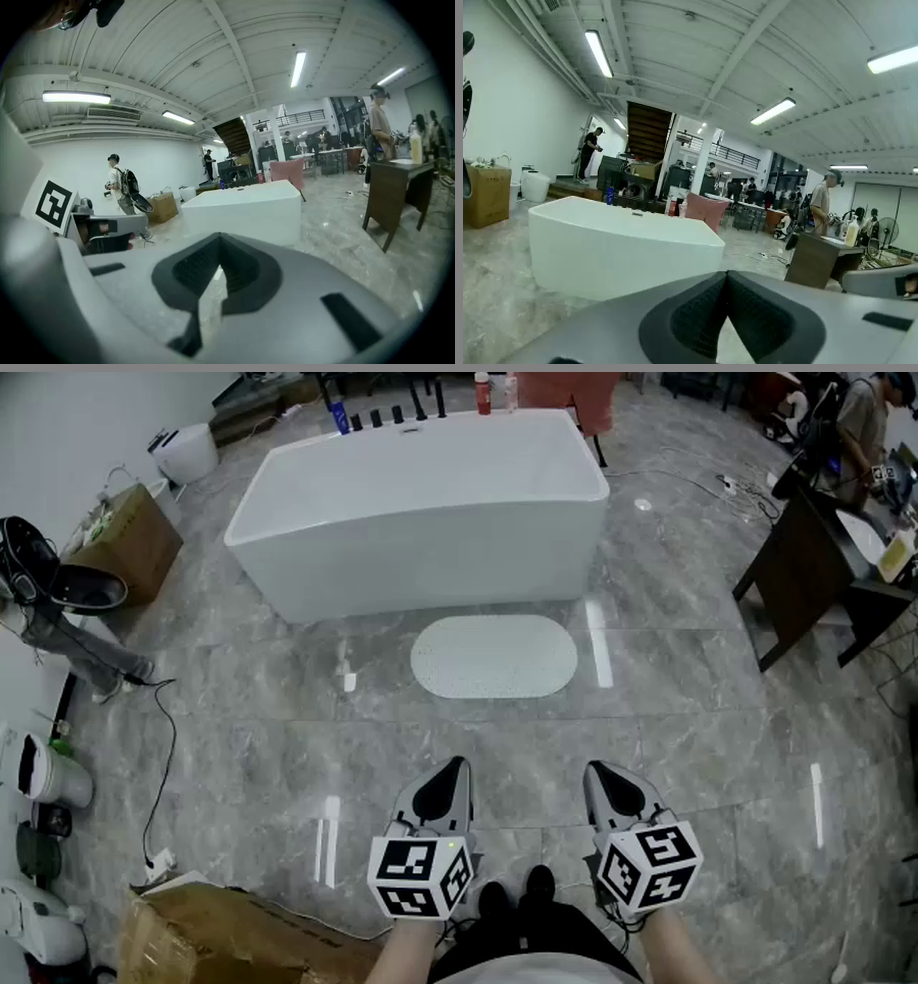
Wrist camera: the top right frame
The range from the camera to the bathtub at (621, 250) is 91 cm.
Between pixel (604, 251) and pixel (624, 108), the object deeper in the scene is pixel (624, 108).
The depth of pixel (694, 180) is 384 cm.
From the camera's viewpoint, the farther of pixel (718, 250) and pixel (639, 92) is pixel (639, 92).
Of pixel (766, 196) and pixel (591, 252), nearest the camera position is pixel (591, 252).
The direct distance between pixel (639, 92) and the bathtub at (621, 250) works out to 373 cm.
